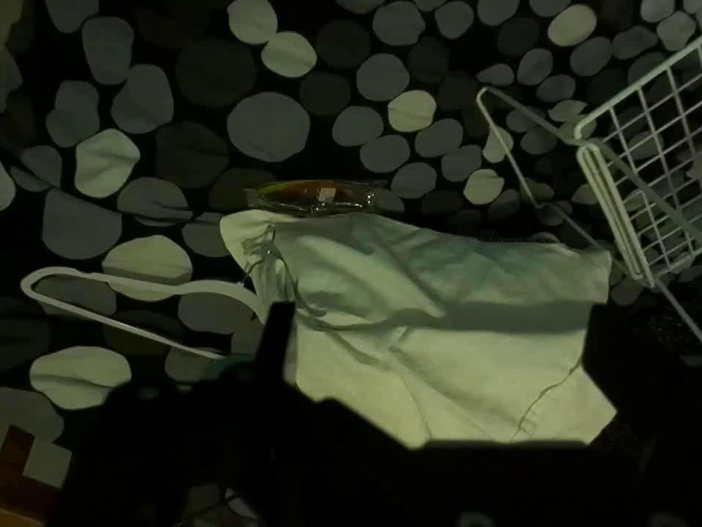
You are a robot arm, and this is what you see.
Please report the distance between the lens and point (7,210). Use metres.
0.58 metres
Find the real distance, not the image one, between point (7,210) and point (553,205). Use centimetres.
65 centimetres
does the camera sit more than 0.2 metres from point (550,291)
yes
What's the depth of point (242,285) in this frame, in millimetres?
644 millimetres
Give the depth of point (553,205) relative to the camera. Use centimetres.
69 centimetres
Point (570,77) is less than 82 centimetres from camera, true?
yes
